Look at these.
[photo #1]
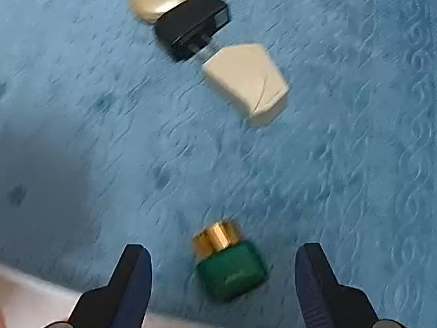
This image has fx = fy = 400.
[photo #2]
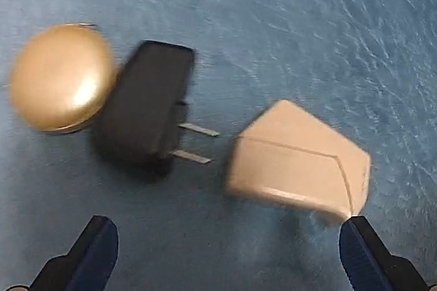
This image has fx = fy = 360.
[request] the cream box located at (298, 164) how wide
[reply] Maybe 3.9 cm.
